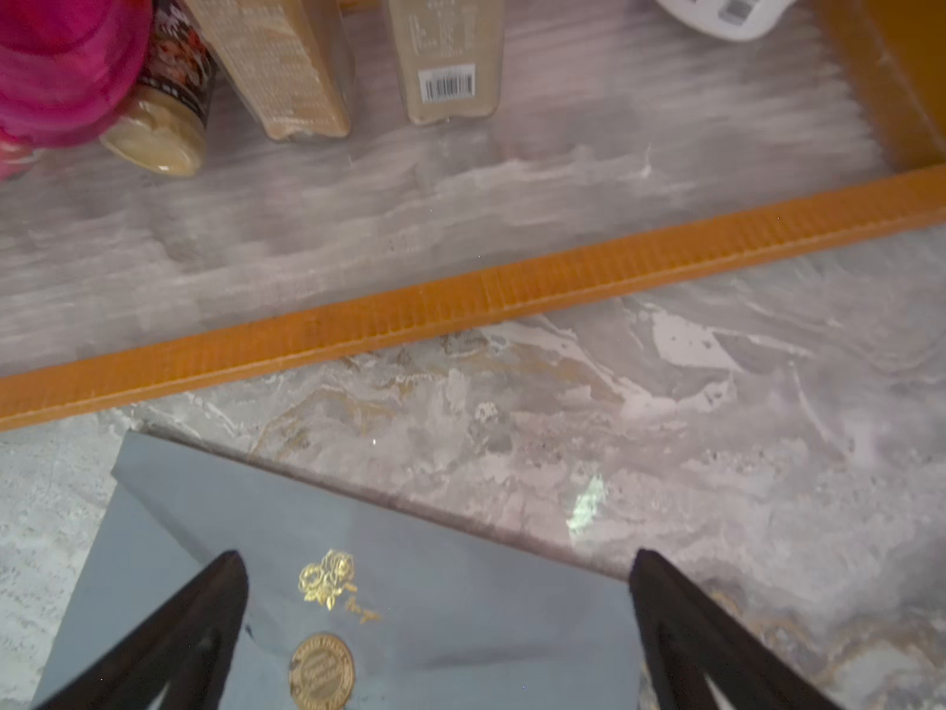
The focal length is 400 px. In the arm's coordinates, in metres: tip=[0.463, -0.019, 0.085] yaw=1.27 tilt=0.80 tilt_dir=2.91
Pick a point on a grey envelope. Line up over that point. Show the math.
Grey envelope: at (295, 509)
Going straight down, the gripper lands at: (447, 545)
Error right in the picture ≈ -0.062 m
Error up in the picture ≈ 0.012 m
Picture right, in the arm's axes = (cos(yaw), sin(yaw)) = (cos(1.27), sin(1.27)) = (0.296, 0.955)
Picture up, in the arm's axes = (-sin(yaw), cos(yaw)) = (-0.955, 0.296)
Move = error right × picture right + error up × picture up = -0.062 × (0.296, 0.955) + 0.012 × (-0.955, 0.296) = (-0.030, -0.056) m
Goal = tip + move = (0.463, -0.019) + (-0.030, -0.056) = (0.433, -0.075) m
Distance to move = √((-0.030)² + (-0.056)²) = 0.064 m
Lined up to begin with (within 0.02 m)? 0.064 ≥ 0.02, so no
